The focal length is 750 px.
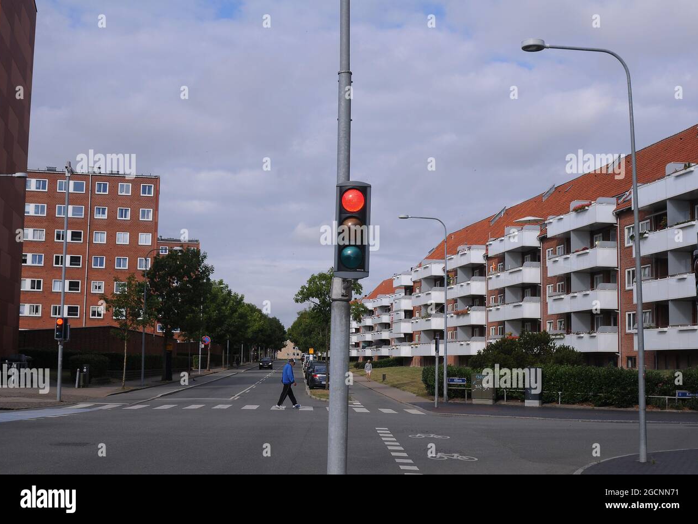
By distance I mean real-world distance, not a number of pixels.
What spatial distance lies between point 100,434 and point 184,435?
194cm

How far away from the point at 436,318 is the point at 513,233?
67.1 feet

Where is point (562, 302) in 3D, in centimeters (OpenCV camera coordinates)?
(1386, 260, 4874)

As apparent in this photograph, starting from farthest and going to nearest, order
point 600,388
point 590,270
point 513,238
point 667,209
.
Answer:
point 513,238 > point 590,270 > point 667,209 > point 600,388

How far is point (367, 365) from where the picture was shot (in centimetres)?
6644

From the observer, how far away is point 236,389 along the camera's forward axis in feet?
145

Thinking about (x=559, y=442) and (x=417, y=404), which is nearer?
(x=559, y=442)

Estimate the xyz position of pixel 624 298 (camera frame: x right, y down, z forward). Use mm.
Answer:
(16104, 2153, 43951)

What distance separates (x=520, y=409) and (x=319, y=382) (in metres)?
16.1

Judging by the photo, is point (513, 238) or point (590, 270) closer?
point (590, 270)

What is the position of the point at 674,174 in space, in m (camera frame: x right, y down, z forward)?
(16.49, -4.42, 38.01)

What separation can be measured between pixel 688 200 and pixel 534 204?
81.1ft

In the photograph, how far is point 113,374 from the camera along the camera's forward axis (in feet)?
160

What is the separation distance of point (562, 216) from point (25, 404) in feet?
111

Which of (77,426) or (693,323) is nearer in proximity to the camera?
(77,426)

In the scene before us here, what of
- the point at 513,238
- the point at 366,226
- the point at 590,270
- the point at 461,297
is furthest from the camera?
the point at 461,297

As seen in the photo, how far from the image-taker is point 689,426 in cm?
2488

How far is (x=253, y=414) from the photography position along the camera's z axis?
2532 cm

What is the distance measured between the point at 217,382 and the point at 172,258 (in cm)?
959

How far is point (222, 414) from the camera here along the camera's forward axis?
2504cm

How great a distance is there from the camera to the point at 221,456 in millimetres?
13370

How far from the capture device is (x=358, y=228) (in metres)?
7.50

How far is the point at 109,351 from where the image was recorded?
52.9m
